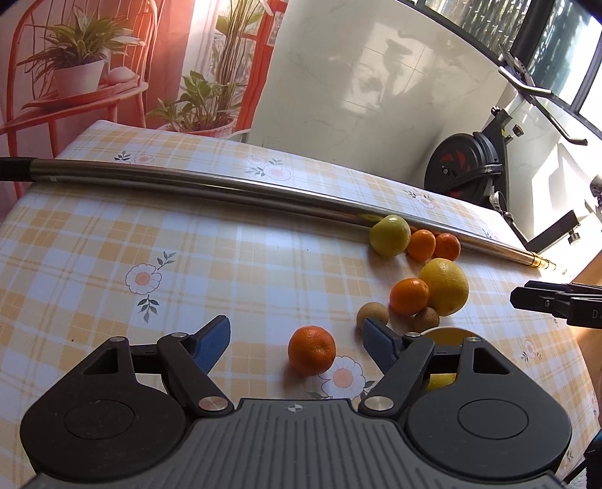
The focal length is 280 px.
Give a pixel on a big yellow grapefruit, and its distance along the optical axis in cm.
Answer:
[445, 285], 24.9 cm

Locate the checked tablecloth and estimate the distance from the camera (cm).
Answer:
(113, 243), 21.9 cm

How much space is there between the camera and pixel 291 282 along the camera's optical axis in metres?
0.254

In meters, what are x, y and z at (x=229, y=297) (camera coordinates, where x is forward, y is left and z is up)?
(0.225, 0.054, -0.035)

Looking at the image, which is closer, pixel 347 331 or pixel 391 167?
pixel 347 331

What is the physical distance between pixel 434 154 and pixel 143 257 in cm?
153.9

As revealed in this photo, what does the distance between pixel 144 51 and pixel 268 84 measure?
70.3cm

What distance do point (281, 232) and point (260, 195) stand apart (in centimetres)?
4.7

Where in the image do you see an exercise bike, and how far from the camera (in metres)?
(474, 165), 1.063 metres

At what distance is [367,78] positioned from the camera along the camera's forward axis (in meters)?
1.143

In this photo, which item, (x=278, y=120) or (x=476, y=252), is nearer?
(x=476, y=252)

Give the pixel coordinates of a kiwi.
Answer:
(373,314)

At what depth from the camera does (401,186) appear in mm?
475

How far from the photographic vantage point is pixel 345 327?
0.779 feet

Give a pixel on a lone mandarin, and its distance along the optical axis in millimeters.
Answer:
[312,350], 181 millimeters

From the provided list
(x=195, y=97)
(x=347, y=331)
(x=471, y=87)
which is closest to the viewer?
(x=347, y=331)

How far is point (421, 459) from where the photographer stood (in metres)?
0.041

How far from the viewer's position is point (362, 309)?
234mm

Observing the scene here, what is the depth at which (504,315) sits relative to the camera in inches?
12.47

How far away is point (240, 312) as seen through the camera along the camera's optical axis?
0.218 m

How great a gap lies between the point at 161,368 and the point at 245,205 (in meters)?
0.240

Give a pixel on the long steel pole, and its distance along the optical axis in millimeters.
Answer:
[225, 187], 285 millimeters

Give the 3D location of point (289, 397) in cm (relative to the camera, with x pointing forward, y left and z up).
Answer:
(18.3, 0.5, -10.1)
